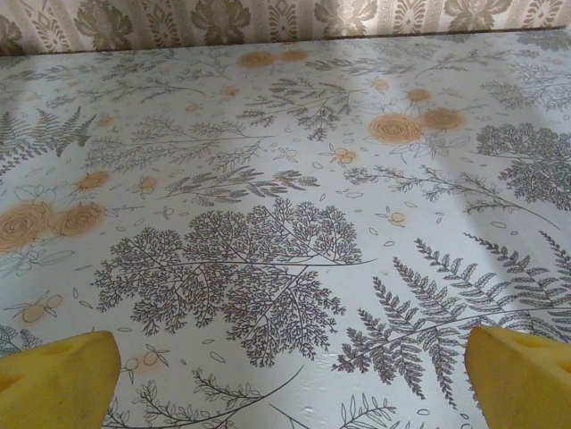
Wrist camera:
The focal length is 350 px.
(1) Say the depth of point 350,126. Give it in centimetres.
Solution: 28.3 centimetres
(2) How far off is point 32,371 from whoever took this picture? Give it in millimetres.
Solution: 70 millimetres
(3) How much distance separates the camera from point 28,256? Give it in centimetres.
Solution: 21.7 centimetres
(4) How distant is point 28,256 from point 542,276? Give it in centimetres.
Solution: 30.1 centimetres
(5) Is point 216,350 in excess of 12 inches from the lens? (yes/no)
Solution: no
